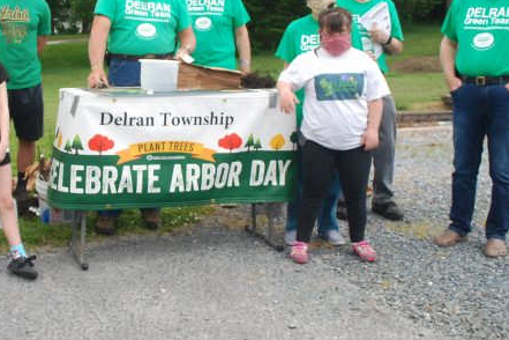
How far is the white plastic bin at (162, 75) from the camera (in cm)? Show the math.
Endpoints: (140, 75), (178, 75)
True size ≈ 27.5 cm
Size in pixels = 178 − 140 = 38 px
Focal length ≈ 710 px
Depth = focal length × true size / size in pixels = 710 × 27.5 / 38 = 513.8 cm
